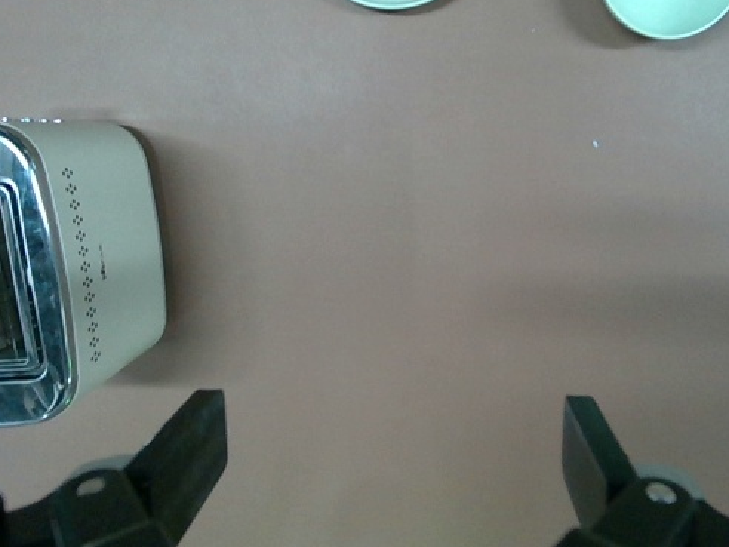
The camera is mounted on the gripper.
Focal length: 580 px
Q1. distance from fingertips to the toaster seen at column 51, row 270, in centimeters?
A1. 41.1 cm

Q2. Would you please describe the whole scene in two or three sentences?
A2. A plain beige-brown surface fills most of the view, with a cream-coloured toaster with a shiny metal top partly visible on the left. Two mint-green dishes are cut off by the top edge. The black fingers of a gripper reach in from the bottom left and bottom right corners.

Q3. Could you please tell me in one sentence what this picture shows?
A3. The picture shows an open robot gripper over a mostly bare beige-brown surface, with a pale toaster at the left and parts of two mint-green dishes at the top.

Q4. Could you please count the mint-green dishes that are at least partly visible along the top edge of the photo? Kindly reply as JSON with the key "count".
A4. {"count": 2}

